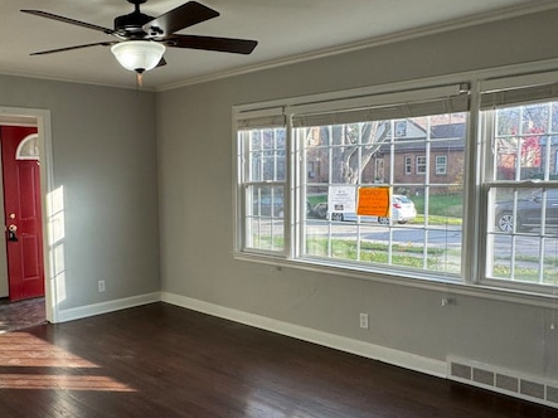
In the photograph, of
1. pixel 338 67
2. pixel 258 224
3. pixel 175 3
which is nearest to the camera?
pixel 175 3

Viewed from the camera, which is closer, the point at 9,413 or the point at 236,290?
the point at 9,413

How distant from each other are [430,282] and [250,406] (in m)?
1.58

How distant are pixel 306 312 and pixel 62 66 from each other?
10.3 ft

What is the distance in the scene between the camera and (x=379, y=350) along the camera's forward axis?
426 centimetres

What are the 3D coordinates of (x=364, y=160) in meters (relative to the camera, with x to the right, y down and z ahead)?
(0.68, -0.39, 4.36)

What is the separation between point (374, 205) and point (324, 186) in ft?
1.72

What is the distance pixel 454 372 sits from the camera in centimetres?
386

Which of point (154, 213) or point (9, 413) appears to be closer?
point (9, 413)

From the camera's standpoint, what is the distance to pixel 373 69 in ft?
13.8

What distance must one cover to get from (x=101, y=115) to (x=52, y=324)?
2.24 metres

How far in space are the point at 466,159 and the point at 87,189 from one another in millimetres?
3689

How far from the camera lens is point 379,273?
422 centimetres

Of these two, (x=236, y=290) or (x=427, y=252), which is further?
(x=236, y=290)

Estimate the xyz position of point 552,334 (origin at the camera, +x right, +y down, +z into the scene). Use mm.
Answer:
(1704, 790, 3460)

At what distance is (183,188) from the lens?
19.0 ft

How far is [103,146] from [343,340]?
318 centimetres

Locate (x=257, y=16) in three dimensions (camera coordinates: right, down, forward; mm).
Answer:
(-143, -1233, 3427)

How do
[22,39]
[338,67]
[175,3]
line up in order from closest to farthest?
1. [175,3]
2. [22,39]
3. [338,67]

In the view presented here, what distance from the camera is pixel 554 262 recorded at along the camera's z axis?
3.46 m

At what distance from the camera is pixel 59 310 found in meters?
5.21

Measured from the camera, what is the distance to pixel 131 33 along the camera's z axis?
2.61 meters

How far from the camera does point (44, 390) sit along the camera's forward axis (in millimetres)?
3519
